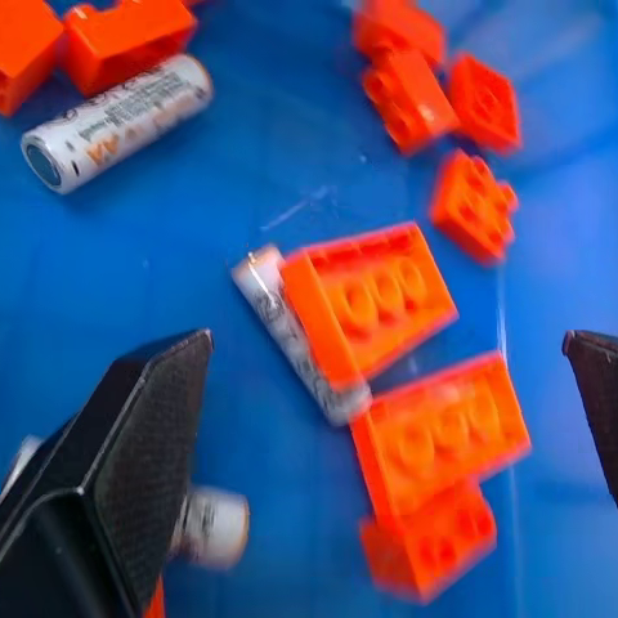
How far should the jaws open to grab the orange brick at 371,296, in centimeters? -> 3.4 centimeters wide.
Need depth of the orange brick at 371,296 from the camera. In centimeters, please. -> Depth: 13.1 centimeters.
